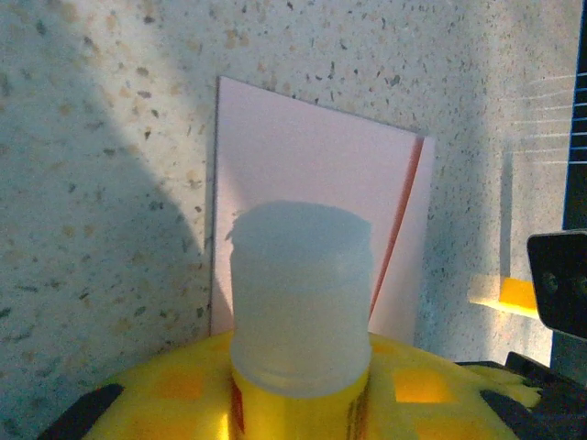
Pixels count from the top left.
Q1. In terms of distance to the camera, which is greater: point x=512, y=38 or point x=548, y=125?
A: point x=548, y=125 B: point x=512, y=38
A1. A: point x=548, y=125

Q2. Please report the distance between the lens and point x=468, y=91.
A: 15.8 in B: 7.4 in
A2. B: 7.4 in

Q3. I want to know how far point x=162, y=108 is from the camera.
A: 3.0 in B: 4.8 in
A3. A: 3.0 in

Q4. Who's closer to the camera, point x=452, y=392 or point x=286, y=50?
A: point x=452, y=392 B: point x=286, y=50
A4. A: point x=452, y=392

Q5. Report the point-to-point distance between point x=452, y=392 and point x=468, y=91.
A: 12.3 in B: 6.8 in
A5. B: 6.8 in

